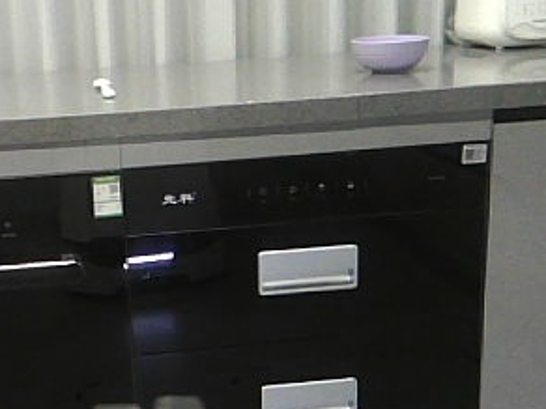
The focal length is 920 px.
how far away is the surface at (335, 391) from the camera in this shot
Use m. Answer: 1.60
how far is the surface at (202, 6) from the surface at (343, 361) in real life
Use m. Answer: 0.87
What's the spatial distance between the surface at (335, 391) and the surface at (223, 118) (m)? Answer: 0.51
What depth does the camera see the surface at (520, 178) at (m)? Answer: 1.53
Which is closest to the camera between the surface at (272, 299) and the surface at (202, 6)? Answer: surface at (272, 299)
